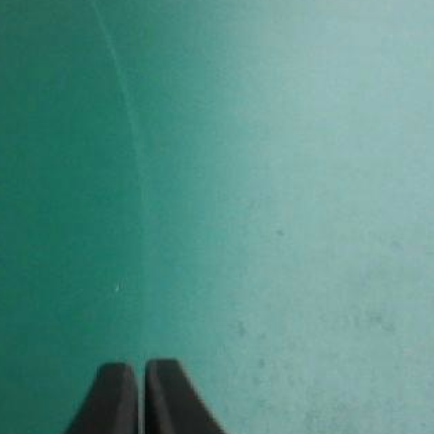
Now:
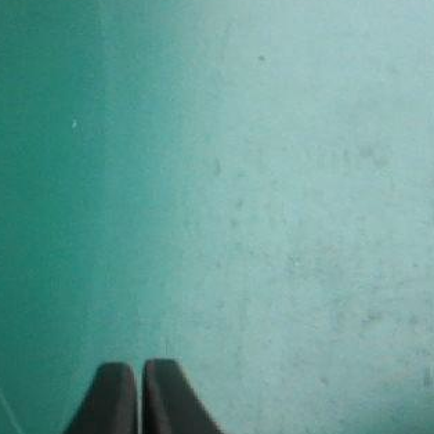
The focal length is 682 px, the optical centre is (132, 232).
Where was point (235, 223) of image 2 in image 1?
[258, 380]
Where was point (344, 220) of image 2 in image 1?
[357, 380]
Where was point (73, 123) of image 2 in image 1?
[117, 288]
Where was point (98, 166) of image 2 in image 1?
[138, 326]
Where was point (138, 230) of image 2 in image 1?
hidden
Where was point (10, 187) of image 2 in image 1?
[61, 344]
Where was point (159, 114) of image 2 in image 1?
[191, 280]
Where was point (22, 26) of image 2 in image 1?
[76, 203]
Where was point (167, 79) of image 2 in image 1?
[199, 249]
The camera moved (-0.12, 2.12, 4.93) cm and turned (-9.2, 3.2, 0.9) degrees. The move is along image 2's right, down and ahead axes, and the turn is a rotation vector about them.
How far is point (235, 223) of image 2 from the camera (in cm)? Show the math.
Match in image 1: (258, 380)
Lens distortion: small
With the camera's turn undone = (258, 380) rotated by (9.2, -3.2, -0.9) degrees = (218, 266)
Shift in y = 266 - 223 = 43 px
Pixels from centre = 266 - 232 = 34 px
Depth = (focal length * move down - pixels from centre * move ahead) / shift = (682 * 2.12 - 34 * 4.93) / 43 = (1445.84 - 167.62) / 43 = 1278.22 / 43 = 29.7 cm
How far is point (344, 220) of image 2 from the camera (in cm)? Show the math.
Match in image 1: (357, 380)
Lens distortion: small
With the camera's turn undone = (357, 380) rotated by (9.2, -3.2, -0.9) degrees = (313, 264)
Shift in y = 264 - 220 = 44 px
Pixels from centre = 264 - 232 = 32 px
Depth = (focal length * move down - pixels from centre * move ahead) / shift = (682 * 2.12 - 32 * 4.93) / 44 = (1445.84 - 157.76) / 44 = 1288.08 / 44 = 29.3 cm
